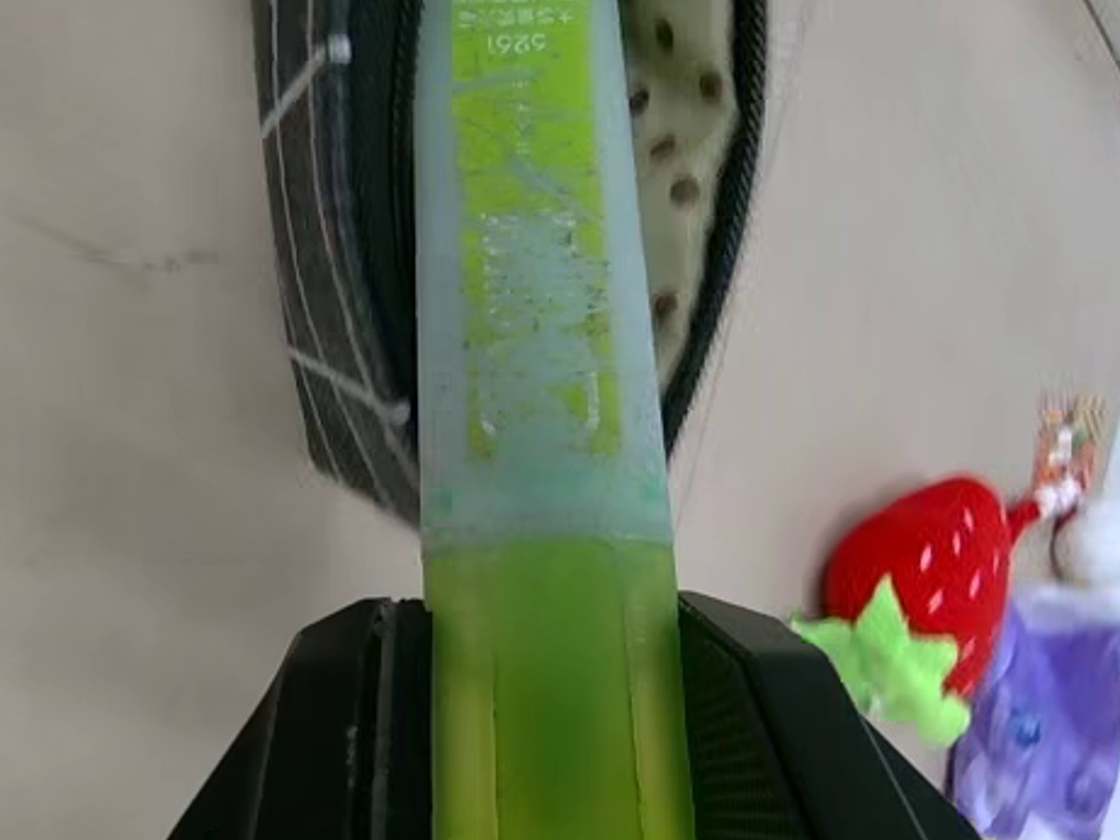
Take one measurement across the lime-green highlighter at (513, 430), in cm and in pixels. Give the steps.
Actual span ≈ 2.5 cm
Edge pixels: (420, 435), (658, 424)
Apparent span = √((658 - 420)² + (435 - 424)²) = 238 px
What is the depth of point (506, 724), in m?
0.09
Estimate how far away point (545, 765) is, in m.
0.08
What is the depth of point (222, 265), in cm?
20.8
